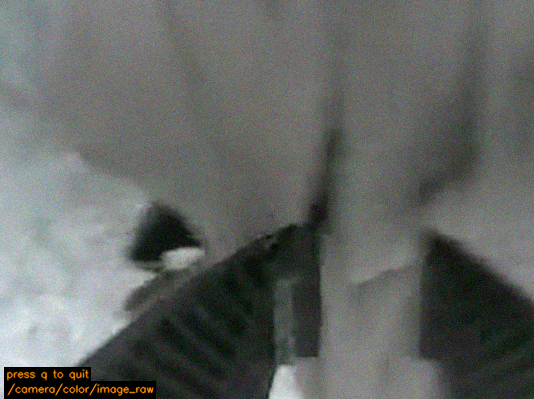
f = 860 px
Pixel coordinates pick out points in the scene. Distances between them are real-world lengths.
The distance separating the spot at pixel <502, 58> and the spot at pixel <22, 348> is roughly 14 cm.
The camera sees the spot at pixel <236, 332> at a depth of 11 cm.
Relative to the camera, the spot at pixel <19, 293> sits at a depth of 21 cm.
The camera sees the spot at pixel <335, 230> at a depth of 17 cm.
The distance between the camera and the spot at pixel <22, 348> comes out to 23 cm.
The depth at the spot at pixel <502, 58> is 14 cm.
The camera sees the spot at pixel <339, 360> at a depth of 19 cm.
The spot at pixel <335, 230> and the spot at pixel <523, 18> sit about 5 cm from each other.
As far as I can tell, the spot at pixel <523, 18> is 14 cm from the camera.
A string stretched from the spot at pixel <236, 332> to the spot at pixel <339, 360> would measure 8 cm.
